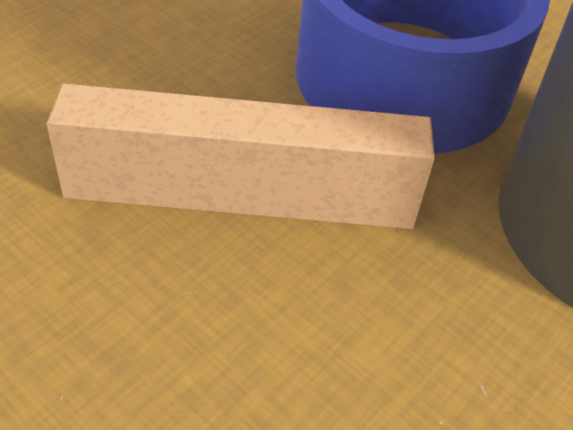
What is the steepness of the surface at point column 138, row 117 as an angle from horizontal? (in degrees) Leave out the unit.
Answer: 0
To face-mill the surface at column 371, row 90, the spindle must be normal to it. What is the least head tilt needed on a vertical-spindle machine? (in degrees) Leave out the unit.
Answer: 90
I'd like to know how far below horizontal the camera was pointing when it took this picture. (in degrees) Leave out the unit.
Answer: 49
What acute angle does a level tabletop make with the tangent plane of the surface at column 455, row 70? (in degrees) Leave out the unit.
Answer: 90
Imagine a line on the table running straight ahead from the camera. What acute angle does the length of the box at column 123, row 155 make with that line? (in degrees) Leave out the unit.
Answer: 89
